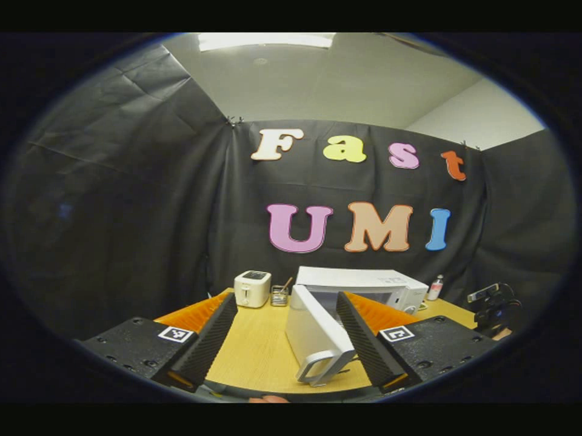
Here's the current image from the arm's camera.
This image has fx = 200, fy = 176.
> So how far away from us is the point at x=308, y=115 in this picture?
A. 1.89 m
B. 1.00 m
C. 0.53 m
A
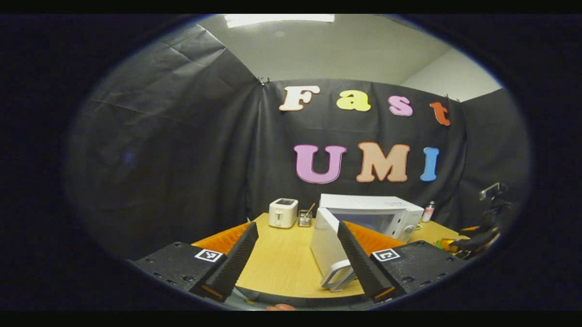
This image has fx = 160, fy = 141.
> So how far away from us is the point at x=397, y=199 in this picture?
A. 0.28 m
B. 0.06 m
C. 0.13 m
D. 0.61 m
D
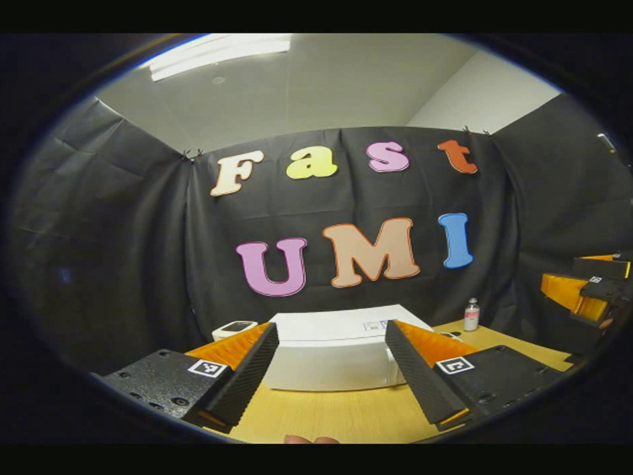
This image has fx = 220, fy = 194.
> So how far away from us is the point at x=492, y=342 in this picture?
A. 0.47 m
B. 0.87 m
A
